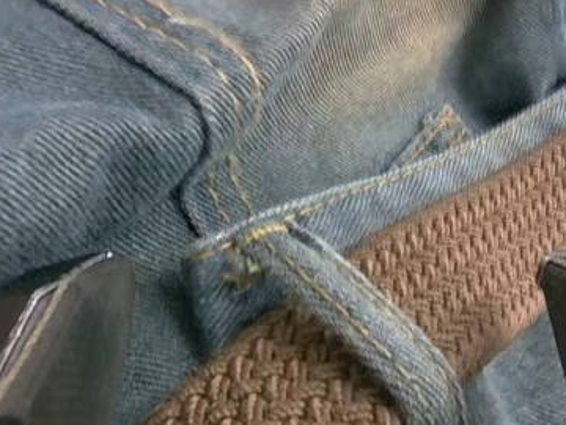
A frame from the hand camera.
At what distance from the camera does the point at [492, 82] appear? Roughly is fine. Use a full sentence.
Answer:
The distance from the camera to the point at [492, 82] is 16cm.
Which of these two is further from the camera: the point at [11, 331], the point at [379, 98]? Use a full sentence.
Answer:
As for the point at [11, 331] and the point at [379, 98], the farther away is the point at [379, 98].
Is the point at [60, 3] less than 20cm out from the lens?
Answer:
yes
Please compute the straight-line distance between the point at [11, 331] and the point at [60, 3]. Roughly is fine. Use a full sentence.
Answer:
The point at [60, 3] lies at a distance from the point at [11, 331] of about 7cm.
